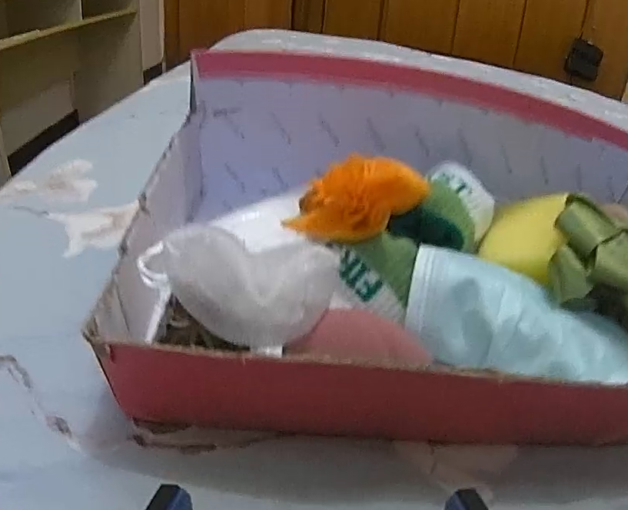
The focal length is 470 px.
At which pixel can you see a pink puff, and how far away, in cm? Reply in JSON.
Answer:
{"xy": [373, 341], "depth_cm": 15.8}

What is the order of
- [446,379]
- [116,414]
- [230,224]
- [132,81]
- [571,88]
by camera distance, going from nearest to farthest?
[446,379]
[116,414]
[230,224]
[571,88]
[132,81]

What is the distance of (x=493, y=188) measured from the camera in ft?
0.93

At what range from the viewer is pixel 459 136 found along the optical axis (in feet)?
0.86

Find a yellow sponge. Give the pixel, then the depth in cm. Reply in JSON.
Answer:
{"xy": [521, 233], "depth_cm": 22.3}

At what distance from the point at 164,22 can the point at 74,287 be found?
11.324 ft

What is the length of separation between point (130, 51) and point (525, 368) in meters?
2.14

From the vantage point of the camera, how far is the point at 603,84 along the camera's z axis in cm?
250.1

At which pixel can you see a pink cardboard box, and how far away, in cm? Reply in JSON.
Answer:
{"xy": [395, 404], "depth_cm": 14.6}

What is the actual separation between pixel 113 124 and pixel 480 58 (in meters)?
2.65

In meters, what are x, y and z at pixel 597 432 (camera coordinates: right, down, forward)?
(0.119, 0.066, 0.159)

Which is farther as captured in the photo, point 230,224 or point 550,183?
point 550,183

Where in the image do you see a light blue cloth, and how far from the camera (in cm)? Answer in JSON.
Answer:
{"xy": [517, 326], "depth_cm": 17.4}

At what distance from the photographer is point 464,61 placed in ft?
4.06

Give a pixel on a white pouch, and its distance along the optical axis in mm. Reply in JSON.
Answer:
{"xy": [243, 289], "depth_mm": 143}

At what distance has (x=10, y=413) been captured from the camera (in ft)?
0.50

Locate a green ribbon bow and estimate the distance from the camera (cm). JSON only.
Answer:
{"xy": [603, 256], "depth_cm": 18.0}

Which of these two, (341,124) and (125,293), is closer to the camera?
(125,293)

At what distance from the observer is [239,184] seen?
0.940 feet

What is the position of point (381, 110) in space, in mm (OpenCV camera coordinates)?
(37, -82, 254)

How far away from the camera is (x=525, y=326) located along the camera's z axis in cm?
17.5

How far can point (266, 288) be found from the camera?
0.14 metres

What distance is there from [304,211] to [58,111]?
210.1 centimetres
